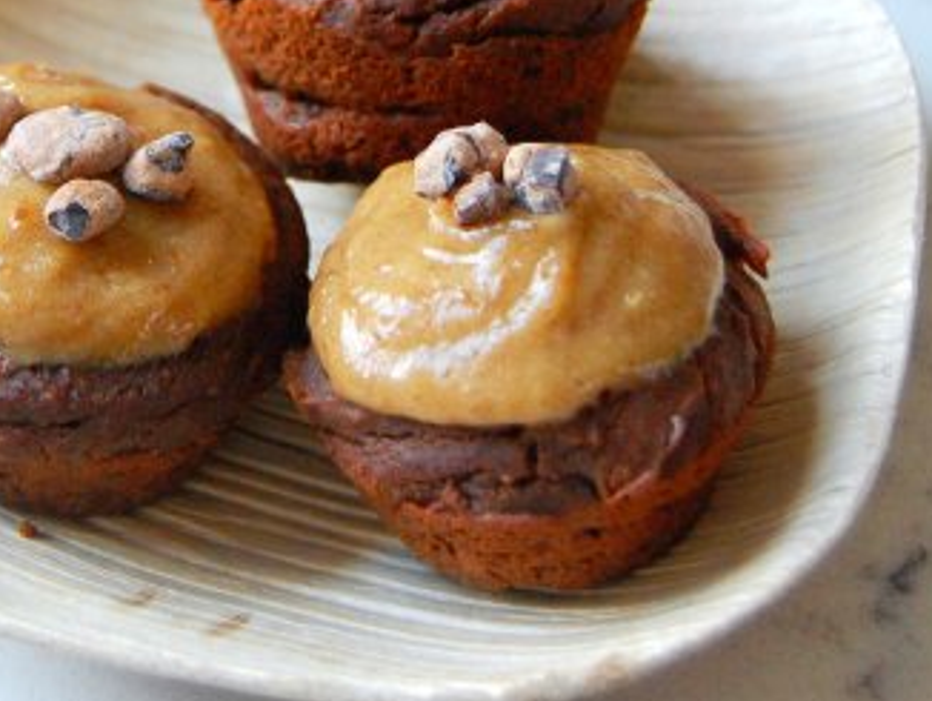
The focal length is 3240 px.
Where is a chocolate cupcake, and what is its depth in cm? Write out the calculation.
Location: (533, 356)
Edge pixels: (287, 384), (767, 327)
Apparent size = √((767 - 287)² + (384 - 327)²) = 483 px
True size ≈ 5.9 cm
Depth = focal length × true size / apparent size = 3240 × 5.9 / 483 = 39.6 cm
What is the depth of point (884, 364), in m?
0.41
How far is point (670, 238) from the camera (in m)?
0.40
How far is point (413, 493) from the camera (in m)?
0.40
